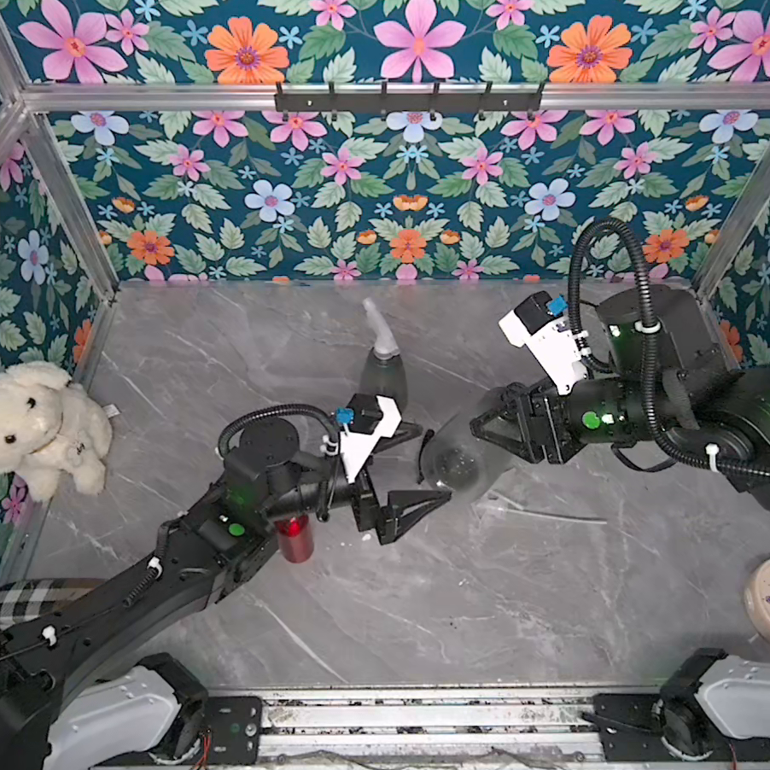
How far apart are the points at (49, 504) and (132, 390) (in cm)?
22.0
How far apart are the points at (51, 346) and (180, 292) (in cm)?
25.0
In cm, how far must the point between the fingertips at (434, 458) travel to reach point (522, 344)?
19.0
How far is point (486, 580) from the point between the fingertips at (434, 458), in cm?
27.7
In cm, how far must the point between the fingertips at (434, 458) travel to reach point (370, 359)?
28.1
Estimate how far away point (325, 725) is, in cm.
76.8
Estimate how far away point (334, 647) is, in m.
0.82
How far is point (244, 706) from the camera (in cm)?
76.9
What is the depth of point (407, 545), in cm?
90.6
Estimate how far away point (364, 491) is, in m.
0.63
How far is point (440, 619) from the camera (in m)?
0.84
